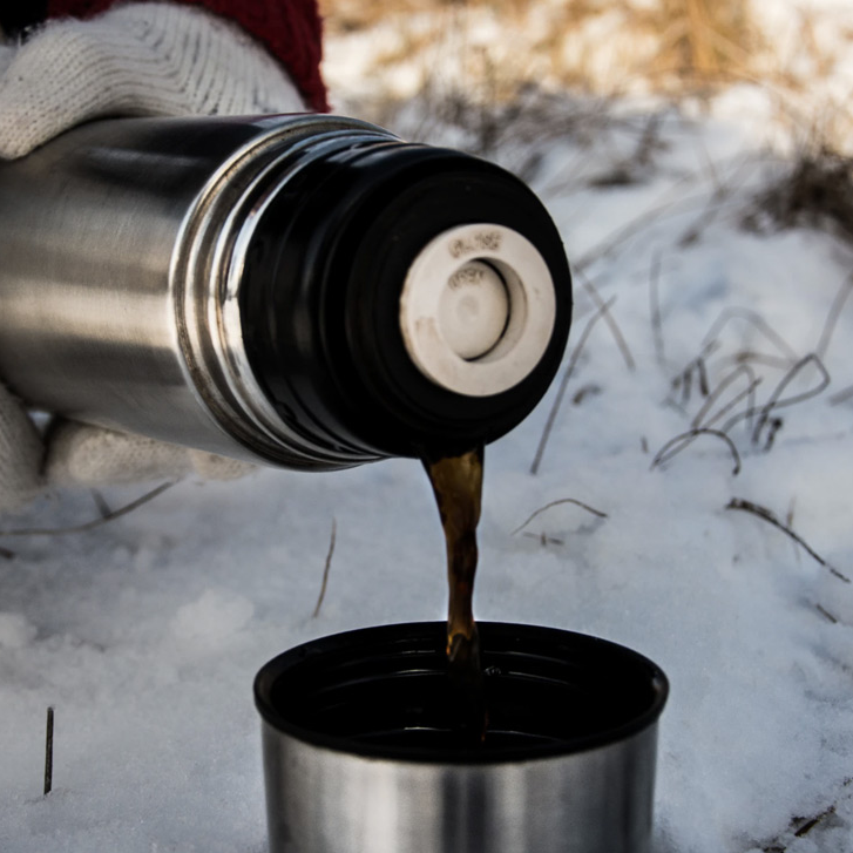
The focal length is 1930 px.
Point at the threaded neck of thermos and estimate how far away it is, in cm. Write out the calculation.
Location: (403, 302)
Edge pixels: (239, 299), (569, 302)
Size in the image = √((569 − 239)² + (302 − 299)²) = 330 px
Real size ≈ 5.7 cm
Distance = focal length × real size ÷ size in the image = 1930 × 5.7 ÷ 330 = 33.3 cm
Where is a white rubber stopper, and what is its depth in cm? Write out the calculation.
Location: (478, 309)
Edge pixels: (466, 393), (489, 223)
Size in the image = √((489 − 466)² + (393 − 223)²) = 172 px
Real size ≈ 3.0 cm
Distance = focal length × real size ÷ size in the image = 1930 × 3.0 ÷ 172 = 33.7 cm
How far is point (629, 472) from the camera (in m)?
0.54
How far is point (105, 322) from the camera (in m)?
0.40
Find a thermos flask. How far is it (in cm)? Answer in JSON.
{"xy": [259, 288], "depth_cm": 34.2}
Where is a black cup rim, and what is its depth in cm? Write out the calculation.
Location: (492, 647)
Edge pixels: (255, 686), (669, 686)
Size in the image = 669 − 255 = 414 px
Real size ≈ 7.8 cm
Distance = focal length × real size ÷ size in the image = 1930 × 7.8 ÷ 414 = 36.4 cm
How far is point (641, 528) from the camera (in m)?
0.49
